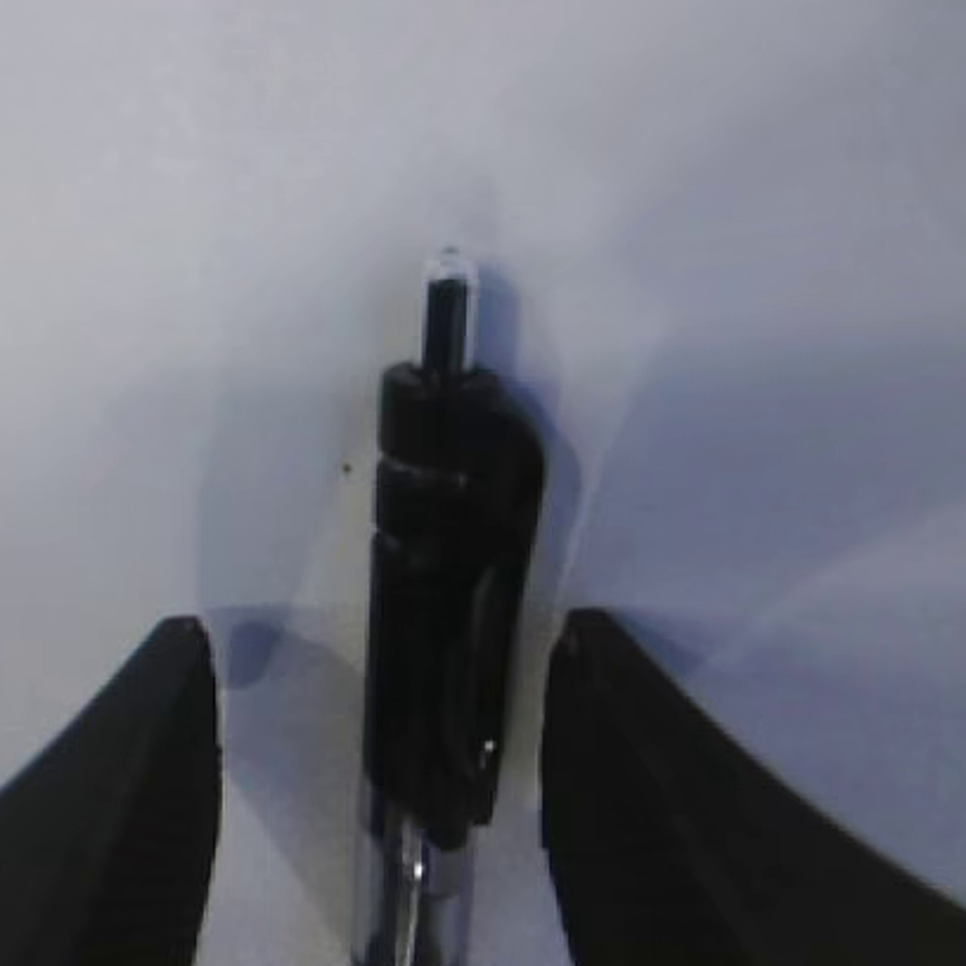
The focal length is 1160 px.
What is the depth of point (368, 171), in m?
0.112
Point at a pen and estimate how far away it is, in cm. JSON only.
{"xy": [432, 664], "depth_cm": 11.4}
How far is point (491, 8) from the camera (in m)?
0.106
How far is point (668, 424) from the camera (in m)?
0.113
